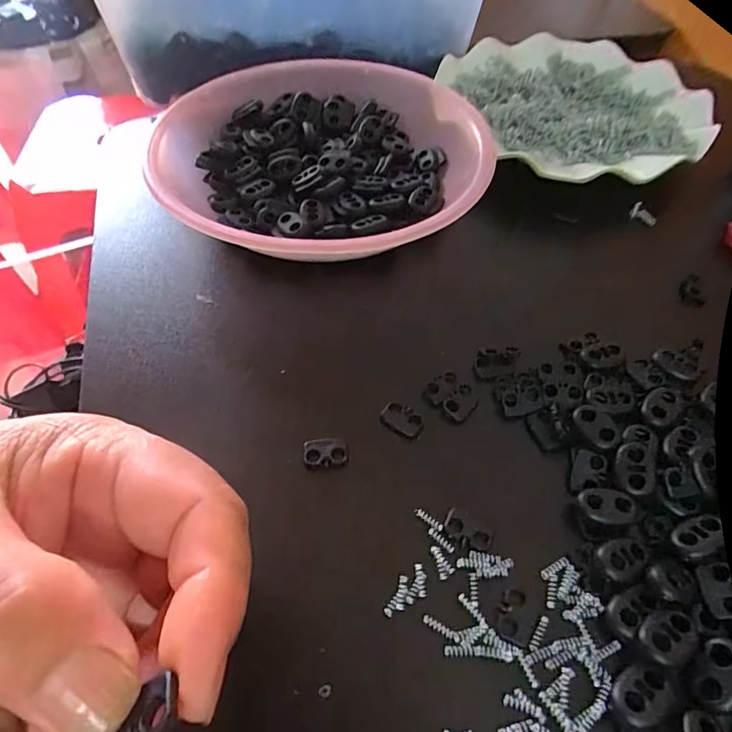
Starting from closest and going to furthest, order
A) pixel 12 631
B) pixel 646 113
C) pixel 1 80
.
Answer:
pixel 12 631, pixel 646 113, pixel 1 80

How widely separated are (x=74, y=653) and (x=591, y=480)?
0.177 m

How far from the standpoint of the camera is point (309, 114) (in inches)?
12.98

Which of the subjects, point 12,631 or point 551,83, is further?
point 551,83

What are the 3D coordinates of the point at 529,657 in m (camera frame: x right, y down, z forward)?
(0.053, 0.095, 0.166)

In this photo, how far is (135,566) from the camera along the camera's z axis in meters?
0.124

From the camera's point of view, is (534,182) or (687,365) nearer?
(687,365)

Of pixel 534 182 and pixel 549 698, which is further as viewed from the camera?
pixel 534 182

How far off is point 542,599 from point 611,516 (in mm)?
40

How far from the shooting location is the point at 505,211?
12.00 inches

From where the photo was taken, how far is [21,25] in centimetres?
117.0

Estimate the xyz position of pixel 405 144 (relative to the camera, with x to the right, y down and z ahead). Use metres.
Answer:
(0.025, -0.142, 0.327)

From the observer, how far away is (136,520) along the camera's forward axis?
4.59 inches

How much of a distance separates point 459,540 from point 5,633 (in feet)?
0.454

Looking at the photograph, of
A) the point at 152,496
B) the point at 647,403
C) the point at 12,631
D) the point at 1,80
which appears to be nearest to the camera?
the point at 12,631

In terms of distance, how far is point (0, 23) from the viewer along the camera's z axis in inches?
45.41

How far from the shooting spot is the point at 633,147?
0.329m

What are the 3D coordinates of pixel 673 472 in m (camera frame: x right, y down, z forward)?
(0.117, 0.041, 0.195)

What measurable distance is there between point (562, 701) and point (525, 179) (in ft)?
0.844

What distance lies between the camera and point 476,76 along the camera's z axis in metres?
0.378

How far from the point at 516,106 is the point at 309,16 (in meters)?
0.239

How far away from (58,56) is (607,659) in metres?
1.516

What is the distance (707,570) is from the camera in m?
0.174
